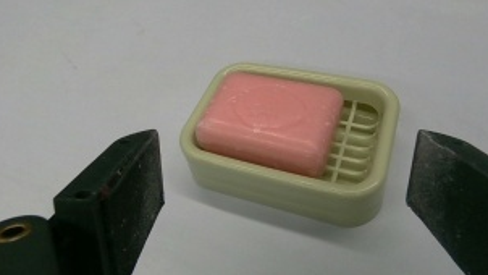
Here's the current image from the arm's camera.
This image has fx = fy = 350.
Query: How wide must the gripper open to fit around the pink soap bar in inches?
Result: ~2.9 inches
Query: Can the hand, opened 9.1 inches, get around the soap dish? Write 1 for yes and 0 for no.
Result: 1
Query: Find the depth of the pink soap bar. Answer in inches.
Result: ~7.7 inches
